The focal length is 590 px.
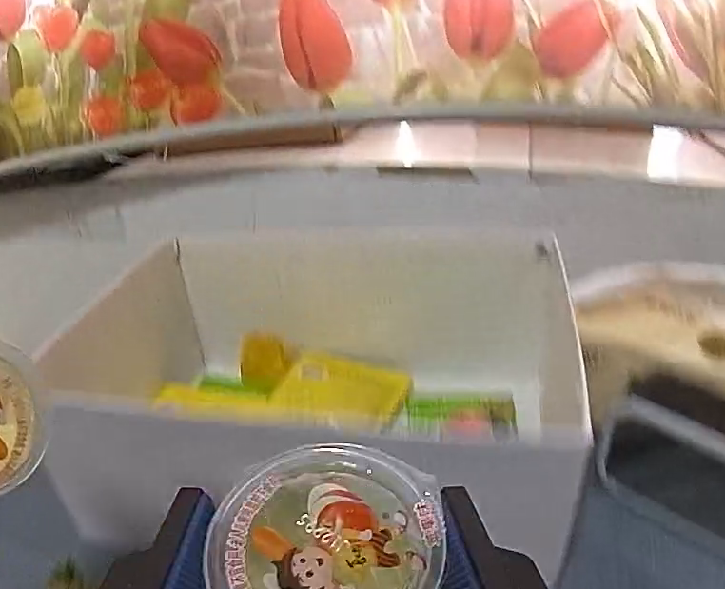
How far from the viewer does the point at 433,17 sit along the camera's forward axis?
457 mm

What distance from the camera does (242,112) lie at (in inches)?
20.76

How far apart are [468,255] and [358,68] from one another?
0.686ft

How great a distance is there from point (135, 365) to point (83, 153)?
0.296 metres

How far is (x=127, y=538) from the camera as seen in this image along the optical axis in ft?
1.005

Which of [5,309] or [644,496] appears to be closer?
[644,496]

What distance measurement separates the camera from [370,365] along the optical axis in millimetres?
453

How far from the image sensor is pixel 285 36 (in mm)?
486

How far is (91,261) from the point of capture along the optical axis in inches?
27.24

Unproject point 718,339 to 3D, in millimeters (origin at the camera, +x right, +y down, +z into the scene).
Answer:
(230, 23, 327)

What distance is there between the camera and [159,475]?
265mm

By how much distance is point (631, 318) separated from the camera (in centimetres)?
35.2

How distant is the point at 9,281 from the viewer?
0.757 m

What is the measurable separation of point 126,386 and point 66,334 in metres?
0.074

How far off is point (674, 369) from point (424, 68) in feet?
1.044

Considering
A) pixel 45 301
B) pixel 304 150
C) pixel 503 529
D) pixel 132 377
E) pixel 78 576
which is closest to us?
pixel 503 529

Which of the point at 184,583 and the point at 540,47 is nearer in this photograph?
the point at 184,583

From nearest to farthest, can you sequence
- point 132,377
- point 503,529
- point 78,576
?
point 503,529 < point 78,576 < point 132,377

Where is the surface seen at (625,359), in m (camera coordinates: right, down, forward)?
(0.168, 0.038, 0.345)

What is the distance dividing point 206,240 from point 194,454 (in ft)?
0.732

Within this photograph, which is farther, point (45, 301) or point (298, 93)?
point (45, 301)

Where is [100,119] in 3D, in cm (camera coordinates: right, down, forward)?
(-26.9, -18.9, 55.0)

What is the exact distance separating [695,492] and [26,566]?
1.345ft
